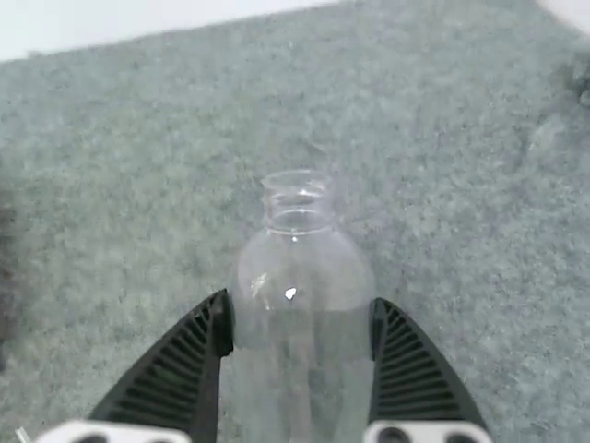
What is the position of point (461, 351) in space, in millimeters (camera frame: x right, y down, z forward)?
(80, 60, 196)

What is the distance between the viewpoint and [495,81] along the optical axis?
11.98 inches

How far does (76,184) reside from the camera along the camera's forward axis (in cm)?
25.9

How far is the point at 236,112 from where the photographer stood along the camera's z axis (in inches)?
11.54

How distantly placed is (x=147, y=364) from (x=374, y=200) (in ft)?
0.589

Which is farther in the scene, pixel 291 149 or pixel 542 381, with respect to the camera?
pixel 291 149

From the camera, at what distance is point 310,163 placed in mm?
264

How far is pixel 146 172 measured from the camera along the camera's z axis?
0.864 feet

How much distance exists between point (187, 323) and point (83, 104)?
0.830 feet

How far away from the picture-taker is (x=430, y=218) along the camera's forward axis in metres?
0.238

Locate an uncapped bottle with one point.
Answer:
(297,248)

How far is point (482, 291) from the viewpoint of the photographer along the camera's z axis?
21.3cm

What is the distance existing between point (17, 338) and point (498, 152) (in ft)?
0.956

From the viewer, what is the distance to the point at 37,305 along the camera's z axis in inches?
8.44

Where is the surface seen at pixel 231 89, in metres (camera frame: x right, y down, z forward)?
(-0.044, -0.098, 0.307)

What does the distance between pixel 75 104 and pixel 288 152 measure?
0.533 feet

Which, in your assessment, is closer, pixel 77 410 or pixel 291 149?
pixel 77 410
